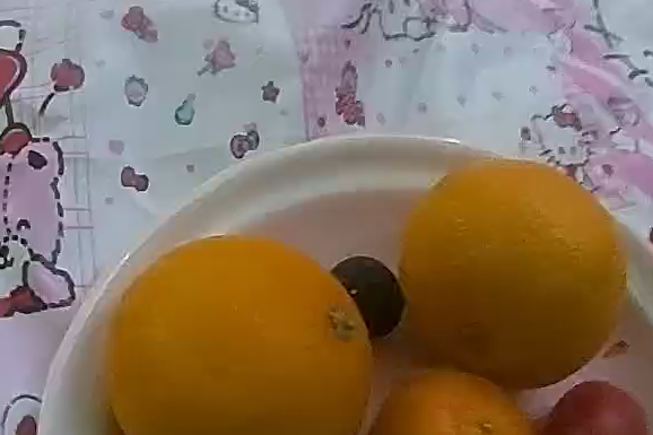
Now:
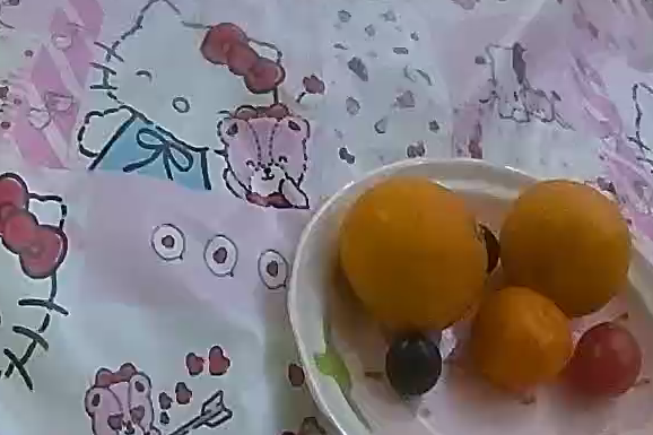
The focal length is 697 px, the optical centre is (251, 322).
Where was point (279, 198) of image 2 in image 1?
[26, 296]
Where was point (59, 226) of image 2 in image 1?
out of view
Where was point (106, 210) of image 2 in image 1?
out of view
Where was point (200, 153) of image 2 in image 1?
out of view
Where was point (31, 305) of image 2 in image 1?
out of view
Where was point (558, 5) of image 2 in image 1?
out of view
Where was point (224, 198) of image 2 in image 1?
out of view
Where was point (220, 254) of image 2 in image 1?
out of view
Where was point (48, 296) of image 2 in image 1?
out of view
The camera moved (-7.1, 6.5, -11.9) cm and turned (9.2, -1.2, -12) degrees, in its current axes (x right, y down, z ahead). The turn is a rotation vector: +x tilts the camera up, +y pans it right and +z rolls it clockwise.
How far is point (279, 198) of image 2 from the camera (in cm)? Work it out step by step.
Same point in image 1: (26, 296)
Lens distortion: too large to triangulate
Depth by eye: about 30.7 cm
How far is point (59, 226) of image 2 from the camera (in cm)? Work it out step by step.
Same point in image 1: out of view, so can't triangulate
Depth by eye: about 26.5 cm
